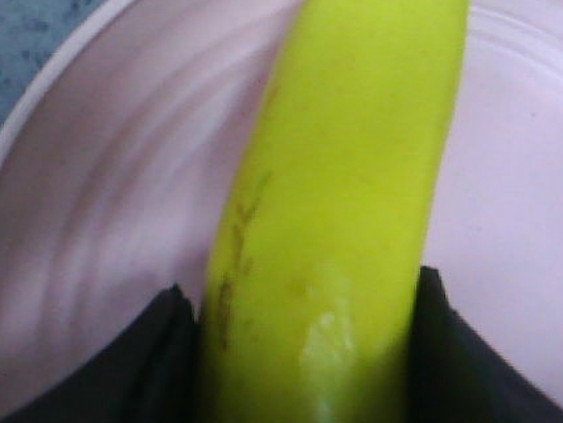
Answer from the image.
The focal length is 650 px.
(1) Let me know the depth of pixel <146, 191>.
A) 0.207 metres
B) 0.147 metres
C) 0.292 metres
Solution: B
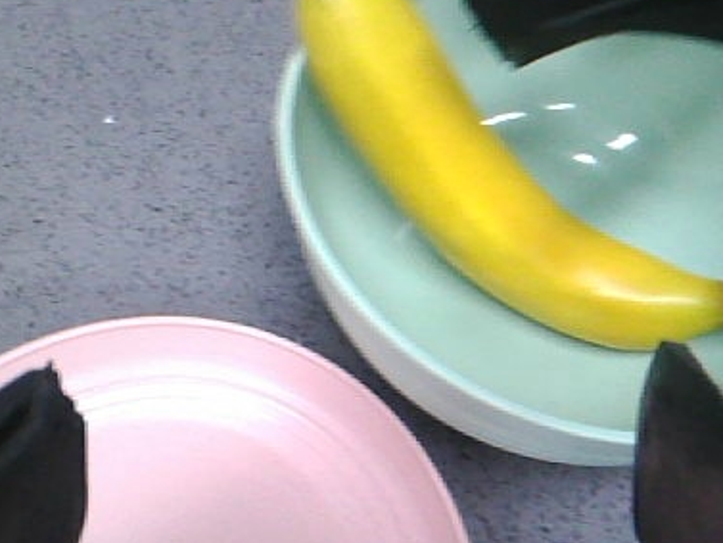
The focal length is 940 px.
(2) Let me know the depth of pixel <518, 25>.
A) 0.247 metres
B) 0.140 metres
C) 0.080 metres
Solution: A
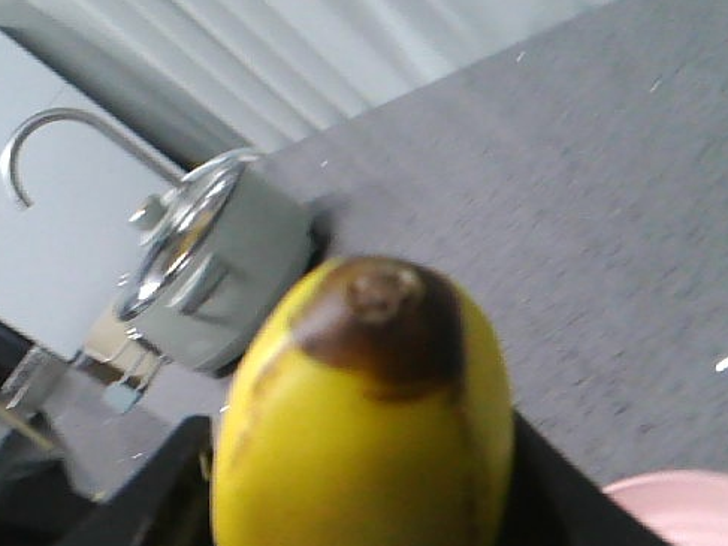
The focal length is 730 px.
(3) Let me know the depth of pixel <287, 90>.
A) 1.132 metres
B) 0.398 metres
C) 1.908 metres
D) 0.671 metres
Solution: A
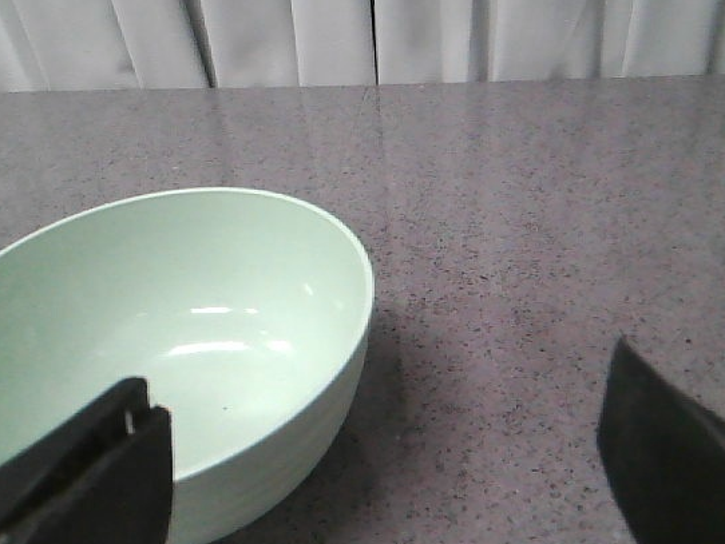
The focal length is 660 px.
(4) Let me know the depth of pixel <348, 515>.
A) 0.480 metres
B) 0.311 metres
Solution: B
